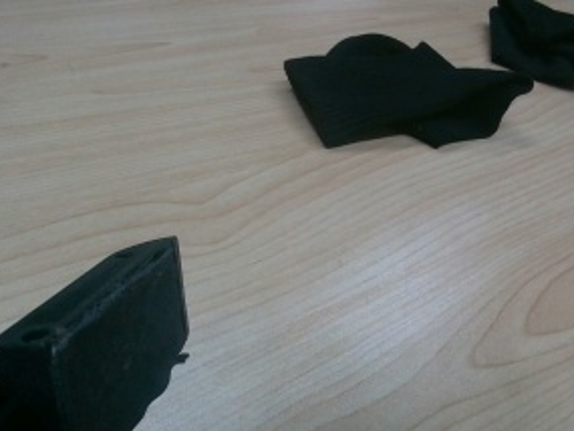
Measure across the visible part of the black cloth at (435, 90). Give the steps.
Physical size ~ 13.0 cm
Edge pixels: (295, 90), (530, 90)
Apparent size = 530 - 295 = 235 px
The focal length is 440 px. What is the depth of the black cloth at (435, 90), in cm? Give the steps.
Distance = focal length * physical size / apparent size = 440 * 13.0 / 235 = 24.3 cm
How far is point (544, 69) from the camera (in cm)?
32.5
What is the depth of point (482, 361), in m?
0.153
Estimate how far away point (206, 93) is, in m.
0.253
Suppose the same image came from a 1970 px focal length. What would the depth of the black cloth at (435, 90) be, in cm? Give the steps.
Distance = focal length * physical size / apparent size = 1970 * 13.0 / 235 = 109.0 cm
